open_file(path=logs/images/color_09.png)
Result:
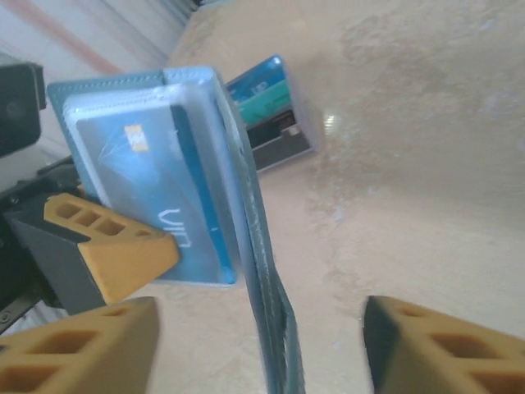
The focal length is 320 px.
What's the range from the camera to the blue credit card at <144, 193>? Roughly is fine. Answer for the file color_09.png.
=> Maybe 14 cm.
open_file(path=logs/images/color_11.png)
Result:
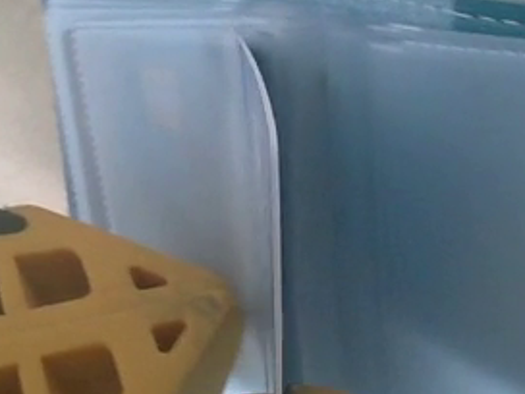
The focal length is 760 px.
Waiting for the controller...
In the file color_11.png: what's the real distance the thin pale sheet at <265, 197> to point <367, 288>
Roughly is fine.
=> My estimate is 2 cm.
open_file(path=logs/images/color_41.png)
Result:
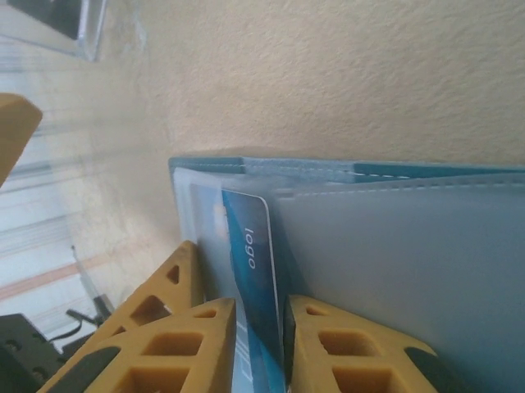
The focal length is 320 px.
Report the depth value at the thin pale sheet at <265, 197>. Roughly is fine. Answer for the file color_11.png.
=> Depth: 13 cm.
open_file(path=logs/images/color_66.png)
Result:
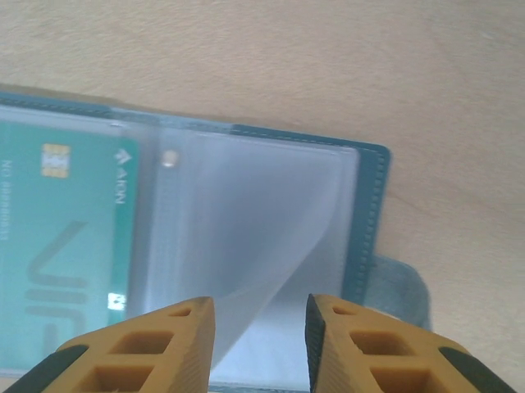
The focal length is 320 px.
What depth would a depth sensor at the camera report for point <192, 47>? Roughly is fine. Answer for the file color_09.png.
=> Point <192, 47> sits about 71 cm away.
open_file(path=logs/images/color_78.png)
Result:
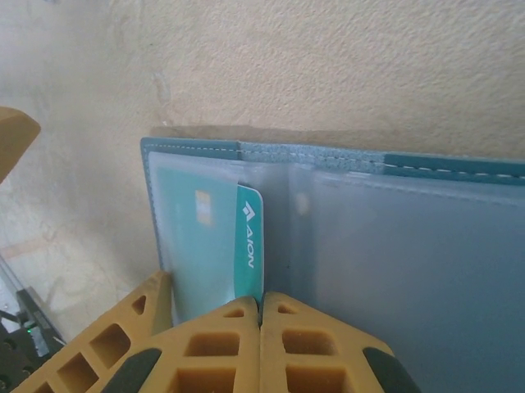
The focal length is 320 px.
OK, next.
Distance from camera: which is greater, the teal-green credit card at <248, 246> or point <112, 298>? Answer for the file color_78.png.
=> Point <112, 298> is the farther one.
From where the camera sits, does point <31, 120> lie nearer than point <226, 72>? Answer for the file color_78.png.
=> no
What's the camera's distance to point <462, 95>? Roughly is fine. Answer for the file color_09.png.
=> 33 cm.
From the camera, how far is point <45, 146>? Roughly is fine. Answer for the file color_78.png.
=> It's 24 cm away.
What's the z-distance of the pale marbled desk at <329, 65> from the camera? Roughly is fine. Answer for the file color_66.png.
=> Looks like 12 cm.
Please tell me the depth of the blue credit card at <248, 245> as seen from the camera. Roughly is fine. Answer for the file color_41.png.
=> It's 10 cm away.
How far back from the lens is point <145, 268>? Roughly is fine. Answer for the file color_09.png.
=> It's 15 cm away.
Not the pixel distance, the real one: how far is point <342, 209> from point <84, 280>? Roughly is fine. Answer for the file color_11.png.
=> Roughly 4 cm in a straight line.
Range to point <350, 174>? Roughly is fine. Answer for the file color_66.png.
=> Looks like 12 cm.
